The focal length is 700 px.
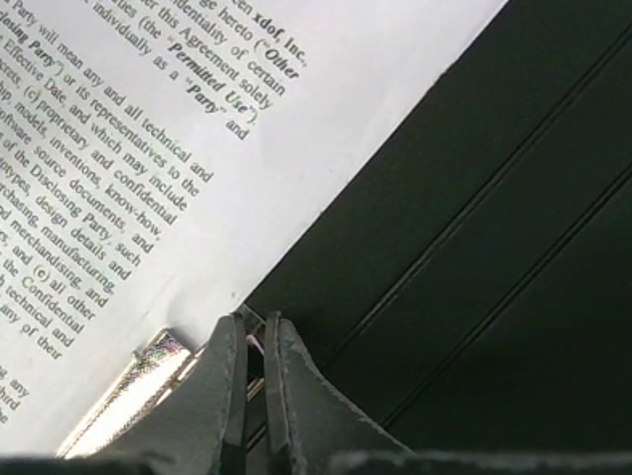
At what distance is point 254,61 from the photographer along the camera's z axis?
0.514 ft

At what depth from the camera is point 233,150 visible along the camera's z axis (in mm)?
159

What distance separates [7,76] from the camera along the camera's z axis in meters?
0.16

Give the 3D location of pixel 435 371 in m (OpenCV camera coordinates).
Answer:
(0.026, 0.030, 0.158)

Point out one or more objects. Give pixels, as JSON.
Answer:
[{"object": "clip", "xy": [127, 404]}]

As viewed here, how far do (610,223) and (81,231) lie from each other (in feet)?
0.39

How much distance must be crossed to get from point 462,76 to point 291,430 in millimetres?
95

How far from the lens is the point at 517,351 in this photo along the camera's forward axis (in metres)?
0.15

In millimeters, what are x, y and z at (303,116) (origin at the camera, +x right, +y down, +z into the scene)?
(-3, -27, 157)

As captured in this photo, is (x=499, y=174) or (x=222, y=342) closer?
(x=222, y=342)

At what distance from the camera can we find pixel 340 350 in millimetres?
160

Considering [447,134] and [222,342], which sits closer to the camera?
[222,342]

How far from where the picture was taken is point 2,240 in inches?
6.54

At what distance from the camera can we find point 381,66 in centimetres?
15.4

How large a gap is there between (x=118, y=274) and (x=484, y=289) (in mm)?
85

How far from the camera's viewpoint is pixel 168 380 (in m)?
0.16
